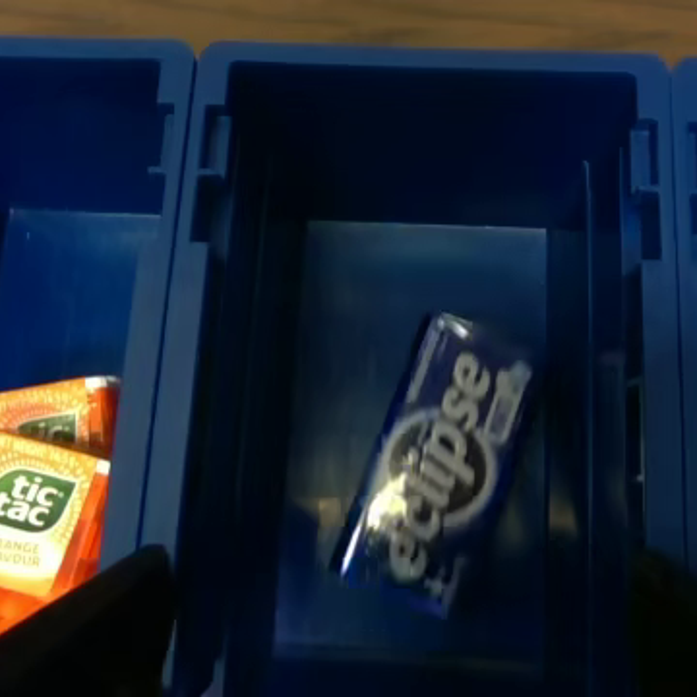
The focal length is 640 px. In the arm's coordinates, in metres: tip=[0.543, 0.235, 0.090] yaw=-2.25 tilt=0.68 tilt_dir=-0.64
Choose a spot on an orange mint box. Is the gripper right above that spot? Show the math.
Orange mint box: at (14, 523)
Going straight down, the gripper lands at: (417, 519)
Gap right in the image ≈ -0.096 m
Gap up in the image ≈ -0.003 m
Image right, in the arm's axes = (cos(yaw), sin(yaw)) = (cos(-2.25), sin(-2.25)) = (-0.628, -0.778)
Image up, in the arm's axes = (-sin(yaw), cos(yaw)) = (0.778, -0.628)
Move = gap right × image right + gap up × image up = -0.096 × (-0.628, -0.778) + (-0.003) × (0.778, -0.628) = (0.058, 0.077) m
Goal = tip + move = (0.543, 0.235) + (0.058, 0.077) = (0.601, 0.312) m
Length of the move = √(0.058² + 0.077²) = 0.096 m
Lined up (within 0.02 m)? 0.096 ≥ 0.02, so no
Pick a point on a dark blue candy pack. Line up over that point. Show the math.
Dark blue candy pack: at (440, 465)
Going straight down, the gripper lands at: (417, 519)
Gap right in the image ≈ 0.006 m
Gap up in the image ≈ 0.014 m
Image right, in the arm's axes = (cos(yaw), sin(yaw)) = (cos(-2.25), sin(-2.25)) = (-0.628, -0.778)
Image up, in the arm's axes = (-sin(yaw), cos(yaw)) = (0.778, -0.628)
Move = gap right × image right + gap up × image up = 0.006 × (-0.628, -0.778) + 0.014 × (0.778, -0.628) = (0.007, -0.013) m
Goal = tip + move = (0.543, 0.235) + (0.007, -0.013) = (0.550, 0.222) m
Length of the move = √(0.007² + (-0.013)²) = 0.015 m
Lined up already (within 0.02 m)? 0.015 < 0.02, so yes
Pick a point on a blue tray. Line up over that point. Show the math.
Blue tray: at (421, 68)
Going straight down, the gripper lands at: (417, 519)
Gap right in the image ≈ 0.000 m
Gap up in the image ≈ 0.095 m
Image right, in the arm's axes = (cos(yaw), sin(yaw)) = (cos(-2.25), sin(-2.25)) = (-0.628, -0.778)
Image up, in the arm's axes = (-sin(yaw), cos(yaw)) = (0.778, -0.628)
Move = gap right × image right + gap up × image up = 0.000 × (-0.628, -0.778) + 0.095 × (0.778, -0.628) = (0.074, -0.060) m
Goal = tip + move = (0.543, 0.235) + (0.074, -0.060) = (0.617, 0.175) m
Length of the move = √(0.074² + (-0.060)²) = 0.095 m
Lined up already (within 0.02 m)? 0.095 ≥ 0.02, so no
